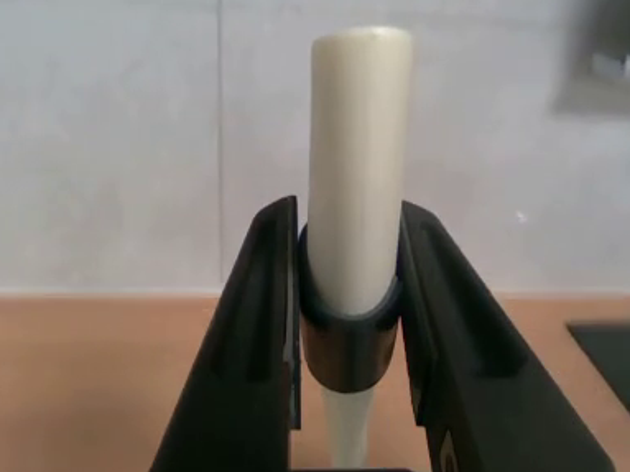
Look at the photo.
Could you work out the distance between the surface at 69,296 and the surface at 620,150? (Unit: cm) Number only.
82.5

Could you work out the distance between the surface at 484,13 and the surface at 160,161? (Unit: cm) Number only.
44.7

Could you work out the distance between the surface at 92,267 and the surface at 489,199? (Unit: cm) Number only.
59.7

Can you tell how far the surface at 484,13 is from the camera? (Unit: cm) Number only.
65.4

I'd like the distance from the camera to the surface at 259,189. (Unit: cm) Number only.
74.4

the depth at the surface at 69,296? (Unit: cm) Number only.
73.9

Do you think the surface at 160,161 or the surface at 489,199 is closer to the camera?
surface at 160,161

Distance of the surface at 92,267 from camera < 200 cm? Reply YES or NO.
YES

